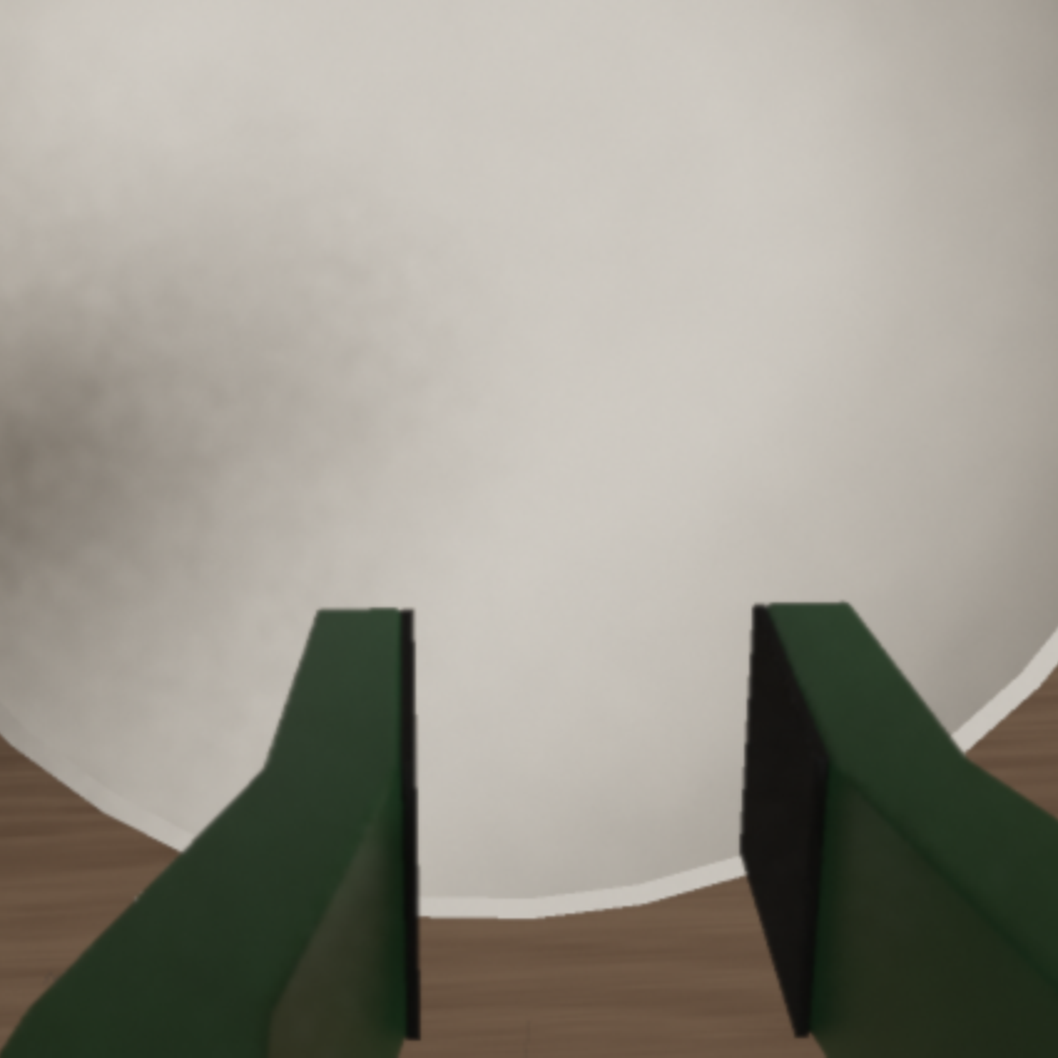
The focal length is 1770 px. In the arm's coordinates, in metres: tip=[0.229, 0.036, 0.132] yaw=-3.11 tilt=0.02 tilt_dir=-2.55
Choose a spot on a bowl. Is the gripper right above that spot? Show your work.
Bowl: at (501, 240)
Where the gripper would land: (473, 231)
Gap right in the picture ≈ 0.003 m
Gap up in the picture ≈ -0.001 m
Picture right, in the arm's axes = (cos(yaw), sin(yaw)) = (cos(-3.11), sin(-3.11)) = (-1.000, -0.032)
Picture up, in the arm's axes = (-sin(yaw), cos(yaw)) = (0.032, -1.000)
Move = gap right × picture right + gap up × picture up = 0.003 × (-1.000, -0.032) + (-0.001) × (0.032, -1.000) = (-0.003, 0.001) m
New position = tip + move = (0.229, 0.036) + (-0.003, 0.001) = (0.226, 0.037) m
Length of the move = √((-0.003)² + 0.001²) = 0.003 m
Lined up (within 0.02 m)? 0.003 < 0.02, so yes
